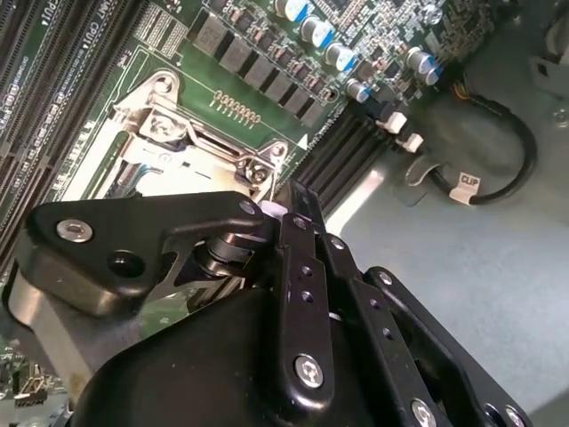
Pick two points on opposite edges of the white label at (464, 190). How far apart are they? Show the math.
Actual size ~ 1.3 cm
Opposite edges: (459, 201), (472, 175)
Apparent size = sqrt((472 - 459)**2 + (201 - 175)**2) = 29 px
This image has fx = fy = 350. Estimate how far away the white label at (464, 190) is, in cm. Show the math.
Depth = focal length * actual size / apparent size = 350 * 1.3 / 29 = 15.7 cm
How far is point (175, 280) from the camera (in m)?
0.097
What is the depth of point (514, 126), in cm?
14.6
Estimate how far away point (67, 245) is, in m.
0.065
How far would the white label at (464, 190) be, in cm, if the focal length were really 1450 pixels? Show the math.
Depth = focal length * actual size / apparent size = 1450 * 1.3 / 29 = 65.0 cm
